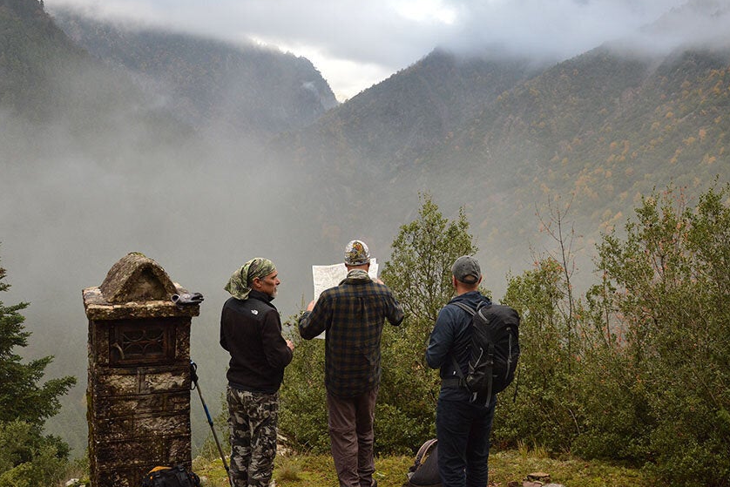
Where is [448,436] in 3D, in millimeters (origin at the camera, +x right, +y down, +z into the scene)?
(702, 1615, 4914)

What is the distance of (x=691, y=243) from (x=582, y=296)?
2.59 m

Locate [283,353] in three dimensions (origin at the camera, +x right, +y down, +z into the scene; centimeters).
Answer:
(-71, 98, 540)

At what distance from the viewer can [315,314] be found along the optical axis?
222 inches

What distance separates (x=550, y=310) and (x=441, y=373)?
534 centimetres

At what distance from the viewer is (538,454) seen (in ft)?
24.9

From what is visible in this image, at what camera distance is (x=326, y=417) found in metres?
9.41

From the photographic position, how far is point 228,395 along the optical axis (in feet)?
18.3

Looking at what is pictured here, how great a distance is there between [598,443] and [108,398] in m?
5.29

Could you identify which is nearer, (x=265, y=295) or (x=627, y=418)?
(x=265, y=295)

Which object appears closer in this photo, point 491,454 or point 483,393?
point 483,393

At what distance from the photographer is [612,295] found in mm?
8396

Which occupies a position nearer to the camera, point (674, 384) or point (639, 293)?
point (674, 384)

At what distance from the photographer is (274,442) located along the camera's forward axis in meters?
5.55

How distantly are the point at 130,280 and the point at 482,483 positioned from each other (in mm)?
3516

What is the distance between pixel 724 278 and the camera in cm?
649

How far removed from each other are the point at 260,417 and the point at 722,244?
5.62 meters

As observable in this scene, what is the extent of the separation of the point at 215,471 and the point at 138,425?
2.64 meters

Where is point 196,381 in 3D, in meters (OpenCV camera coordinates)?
(-1.47, 1.22, 5.42)

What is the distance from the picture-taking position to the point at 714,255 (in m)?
6.69

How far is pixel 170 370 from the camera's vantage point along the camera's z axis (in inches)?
214

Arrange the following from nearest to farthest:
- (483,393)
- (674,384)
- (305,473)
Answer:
(483,393) → (674,384) → (305,473)

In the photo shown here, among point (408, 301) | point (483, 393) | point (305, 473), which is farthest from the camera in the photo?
point (408, 301)
